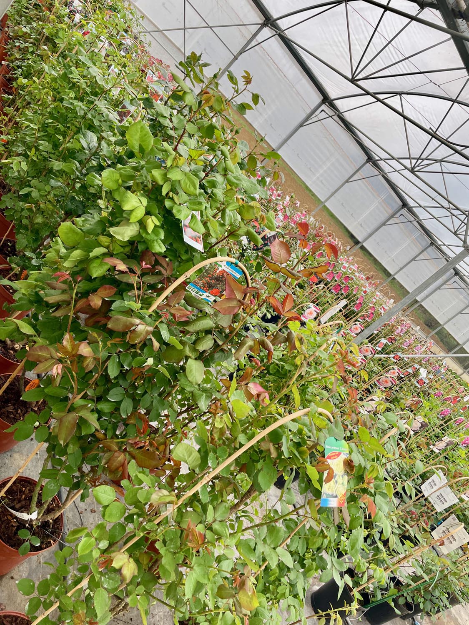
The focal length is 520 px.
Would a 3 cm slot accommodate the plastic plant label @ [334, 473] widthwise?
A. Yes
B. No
B
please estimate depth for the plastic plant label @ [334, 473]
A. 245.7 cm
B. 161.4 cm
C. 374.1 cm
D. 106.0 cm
D
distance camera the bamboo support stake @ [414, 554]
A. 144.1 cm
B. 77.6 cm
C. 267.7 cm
A
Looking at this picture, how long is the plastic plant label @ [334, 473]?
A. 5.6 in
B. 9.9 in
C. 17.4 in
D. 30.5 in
A
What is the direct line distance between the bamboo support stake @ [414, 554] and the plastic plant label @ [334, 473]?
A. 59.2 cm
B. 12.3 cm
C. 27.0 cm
A
